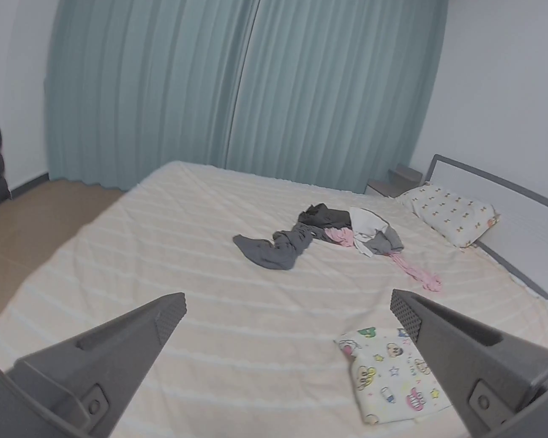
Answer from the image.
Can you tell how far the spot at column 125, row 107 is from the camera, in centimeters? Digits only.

134.5

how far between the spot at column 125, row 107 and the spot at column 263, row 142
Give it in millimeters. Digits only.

1115

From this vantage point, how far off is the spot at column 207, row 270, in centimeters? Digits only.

59.2

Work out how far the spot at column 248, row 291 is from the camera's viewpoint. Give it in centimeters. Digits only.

56.1

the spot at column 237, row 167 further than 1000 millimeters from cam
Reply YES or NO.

YES

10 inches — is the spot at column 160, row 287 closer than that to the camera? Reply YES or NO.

NO

